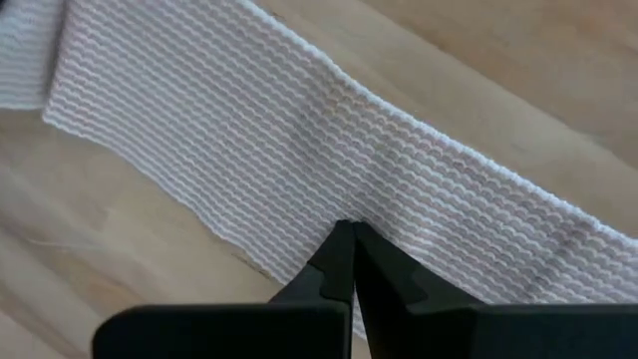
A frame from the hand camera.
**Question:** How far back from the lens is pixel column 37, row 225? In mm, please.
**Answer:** 125 millimetres.

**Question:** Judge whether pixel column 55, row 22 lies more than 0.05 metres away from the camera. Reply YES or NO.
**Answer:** YES.

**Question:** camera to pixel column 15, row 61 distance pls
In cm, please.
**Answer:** 10.1 centimetres.

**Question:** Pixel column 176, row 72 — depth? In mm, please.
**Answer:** 100 millimetres.

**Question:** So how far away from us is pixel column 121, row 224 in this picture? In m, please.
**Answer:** 0.114 metres.

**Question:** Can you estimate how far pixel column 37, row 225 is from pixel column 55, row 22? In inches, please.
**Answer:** 3.0 inches.

